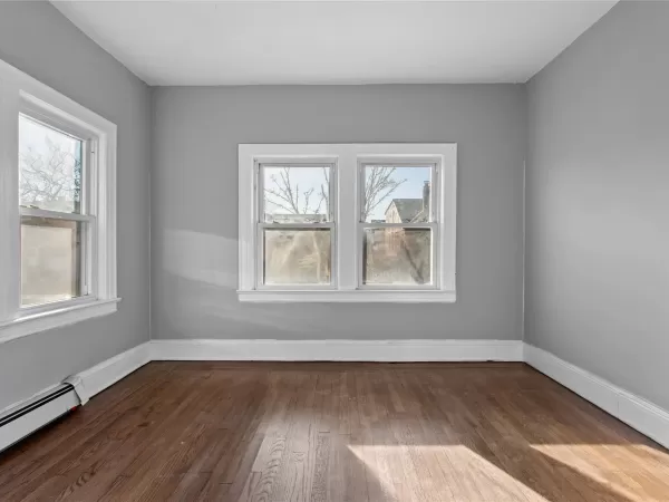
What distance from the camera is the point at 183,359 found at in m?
4.25

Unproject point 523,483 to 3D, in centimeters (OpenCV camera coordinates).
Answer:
(89, 109, 204)

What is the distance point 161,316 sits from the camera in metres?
4.27

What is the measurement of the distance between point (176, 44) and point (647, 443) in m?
4.10

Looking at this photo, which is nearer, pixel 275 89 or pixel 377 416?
pixel 377 416

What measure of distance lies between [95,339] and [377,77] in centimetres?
322

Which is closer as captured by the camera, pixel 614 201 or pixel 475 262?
pixel 614 201

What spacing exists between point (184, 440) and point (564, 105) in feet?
12.0

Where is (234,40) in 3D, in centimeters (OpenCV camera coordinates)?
(-75, -158, 330)

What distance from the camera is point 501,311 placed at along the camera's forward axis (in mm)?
4182

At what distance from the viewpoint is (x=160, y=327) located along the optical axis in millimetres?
4274

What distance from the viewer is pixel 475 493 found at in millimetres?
1958

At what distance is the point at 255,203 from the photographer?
4.26 metres

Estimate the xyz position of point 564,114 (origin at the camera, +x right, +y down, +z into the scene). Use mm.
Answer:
(1849, -1096, 3482)

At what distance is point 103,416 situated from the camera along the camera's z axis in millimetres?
2868

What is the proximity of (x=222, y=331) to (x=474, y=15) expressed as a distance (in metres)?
3.38

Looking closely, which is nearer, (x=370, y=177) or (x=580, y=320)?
(x=580, y=320)

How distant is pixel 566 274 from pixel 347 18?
8.36 ft

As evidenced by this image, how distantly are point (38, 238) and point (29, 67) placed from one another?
1.05m

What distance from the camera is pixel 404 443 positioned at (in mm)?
2456

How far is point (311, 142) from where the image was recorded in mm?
4192
